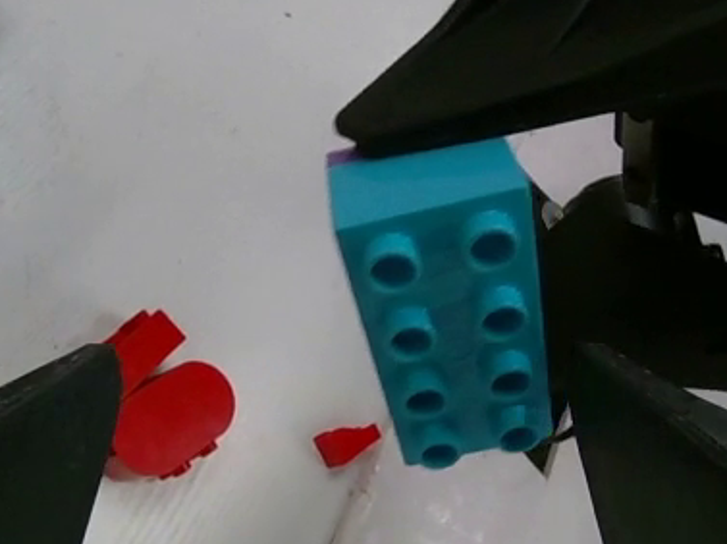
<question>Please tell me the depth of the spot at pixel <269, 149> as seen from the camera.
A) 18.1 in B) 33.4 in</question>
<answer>A</answer>
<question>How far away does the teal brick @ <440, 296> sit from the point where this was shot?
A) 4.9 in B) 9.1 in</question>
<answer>A</answer>
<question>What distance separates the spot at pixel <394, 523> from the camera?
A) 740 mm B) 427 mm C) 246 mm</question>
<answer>B</answer>
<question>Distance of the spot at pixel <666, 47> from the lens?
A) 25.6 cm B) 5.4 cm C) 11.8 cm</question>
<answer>C</answer>
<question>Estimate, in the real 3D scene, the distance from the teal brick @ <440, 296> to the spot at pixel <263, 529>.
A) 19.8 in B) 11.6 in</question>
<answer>B</answer>
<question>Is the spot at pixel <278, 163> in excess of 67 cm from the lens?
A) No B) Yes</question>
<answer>A</answer>
